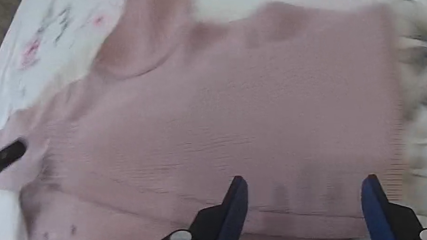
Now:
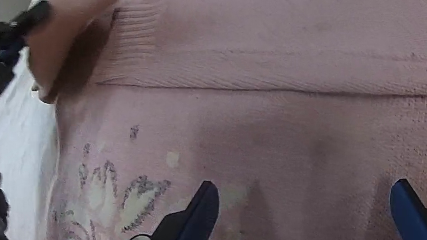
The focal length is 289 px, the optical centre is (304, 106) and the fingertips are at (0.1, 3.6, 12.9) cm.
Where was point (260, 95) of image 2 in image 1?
[143, 218]
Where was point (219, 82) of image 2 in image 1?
[118, 204]
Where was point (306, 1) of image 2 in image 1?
[169, 138]
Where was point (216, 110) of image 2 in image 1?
[120, 224]
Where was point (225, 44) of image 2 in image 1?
[119, 173]
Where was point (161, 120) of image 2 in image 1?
[89, 224]
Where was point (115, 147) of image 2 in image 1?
[64, 238]
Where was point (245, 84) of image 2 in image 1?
[133, 208]
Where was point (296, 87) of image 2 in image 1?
[160, 215]
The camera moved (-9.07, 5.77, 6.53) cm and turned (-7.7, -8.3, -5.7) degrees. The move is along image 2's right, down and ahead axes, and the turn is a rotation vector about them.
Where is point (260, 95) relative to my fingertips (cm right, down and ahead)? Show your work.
In image 1: (143, 218)
Lens distortion: too large to triangulate
Estimated depth ≈ 16.7 cm
Right of the camera = (x - centre x) * depth / focal length = (260 - 304) * 16.7 / 289 = -2.5 cm
Down from the camera = (y - centre y) * depth / focal length = (95 - 106) * 16.7 / 289 = -0.6 cm
From the fingertips = (right, down, depth) - fingertips = (-2.5, -0.6, 16.7) - (0.1, 3.6, 12.9) = (-2.6, -4.2, 3.8) cm
Would the fingertips close on that exact spot? no
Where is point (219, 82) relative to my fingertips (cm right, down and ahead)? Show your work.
In image 1: (118, 204)
Lens distortion: too large to triangulate
Estimated depth ≈ 18.1 cm
Right of the camera ≈ -5.5 cm
Down from the camera ≈ -1.5 cm
From the fingertips = (right, down, depth) - fingertips = (-5.5, -1.5, 18.1) - (0.1, 3.6, 12.9) = (-5.6, -5.1, 5.2) cm
Would the fingertips close on that exact spot? no
